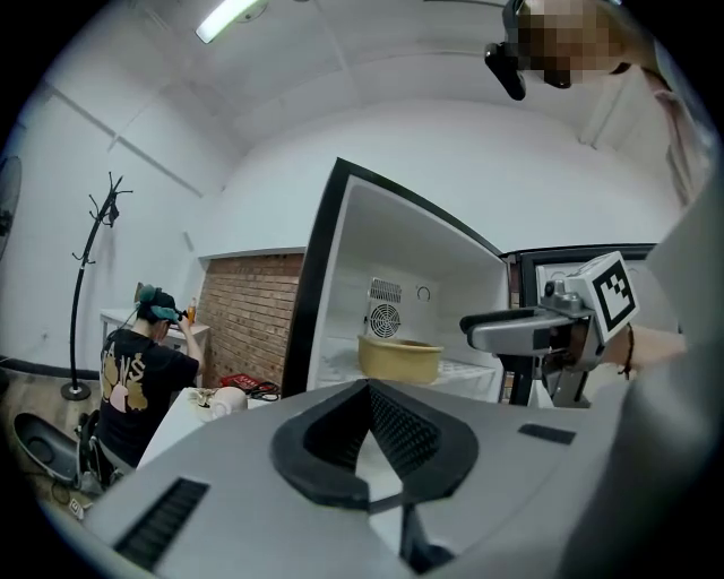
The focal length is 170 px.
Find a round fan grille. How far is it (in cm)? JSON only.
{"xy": [382, 318], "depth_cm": 40.4}
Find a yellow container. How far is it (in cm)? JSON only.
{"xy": [403, 361], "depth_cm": 18.9}
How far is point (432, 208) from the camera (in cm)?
22.8
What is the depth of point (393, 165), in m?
0.92
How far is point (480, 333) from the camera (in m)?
0.14
